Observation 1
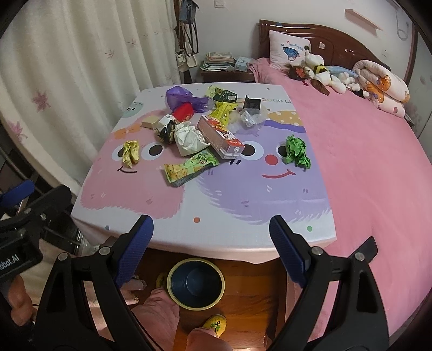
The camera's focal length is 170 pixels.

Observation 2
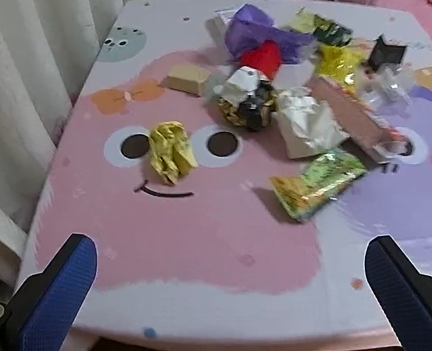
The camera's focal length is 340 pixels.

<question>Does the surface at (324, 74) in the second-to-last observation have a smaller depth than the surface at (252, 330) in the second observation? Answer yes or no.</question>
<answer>No</answer>
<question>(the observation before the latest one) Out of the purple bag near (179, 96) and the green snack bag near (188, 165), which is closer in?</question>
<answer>The green snack bag</answer>
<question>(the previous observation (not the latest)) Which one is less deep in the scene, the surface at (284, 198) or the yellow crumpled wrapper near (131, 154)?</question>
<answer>The surface at (284, 198)</answer>
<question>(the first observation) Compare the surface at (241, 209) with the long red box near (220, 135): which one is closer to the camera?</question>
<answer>The surface at (241, 209)</answer>
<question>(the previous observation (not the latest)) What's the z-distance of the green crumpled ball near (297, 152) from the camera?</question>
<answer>16.3 inches</answer>
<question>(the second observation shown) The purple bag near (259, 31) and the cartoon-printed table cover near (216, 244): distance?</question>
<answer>13.6 inches</answer>
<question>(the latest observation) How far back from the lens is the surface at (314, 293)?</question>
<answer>12.1 inches</answer>
